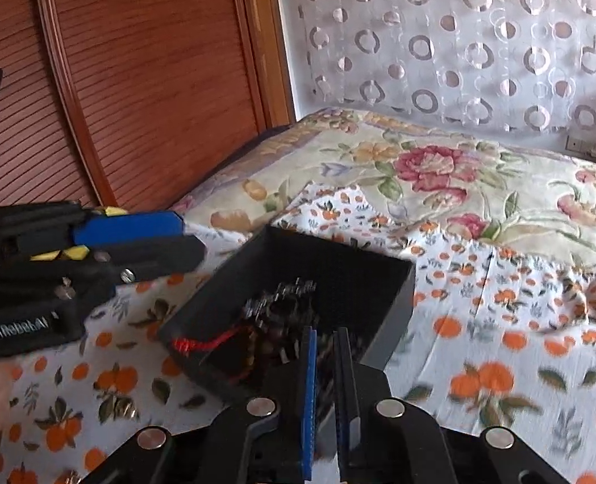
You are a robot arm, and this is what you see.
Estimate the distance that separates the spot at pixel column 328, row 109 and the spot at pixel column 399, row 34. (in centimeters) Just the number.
79.0
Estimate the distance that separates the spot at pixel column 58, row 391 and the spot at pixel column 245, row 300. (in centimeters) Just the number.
20.2
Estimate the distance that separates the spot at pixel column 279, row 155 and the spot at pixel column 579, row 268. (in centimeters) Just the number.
89.2
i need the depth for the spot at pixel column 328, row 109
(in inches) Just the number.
54.8
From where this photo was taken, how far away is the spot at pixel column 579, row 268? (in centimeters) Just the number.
55.7
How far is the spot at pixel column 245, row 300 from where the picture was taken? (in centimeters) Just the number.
27.5
